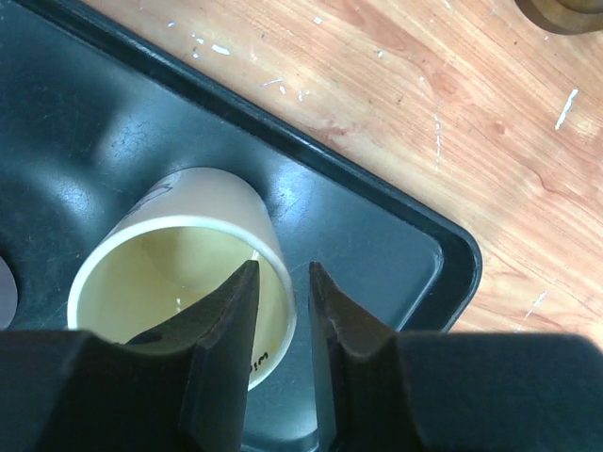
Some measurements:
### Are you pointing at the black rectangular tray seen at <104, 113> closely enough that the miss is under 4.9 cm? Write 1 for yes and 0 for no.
0

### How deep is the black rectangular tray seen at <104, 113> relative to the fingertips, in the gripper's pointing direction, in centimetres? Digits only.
8.5

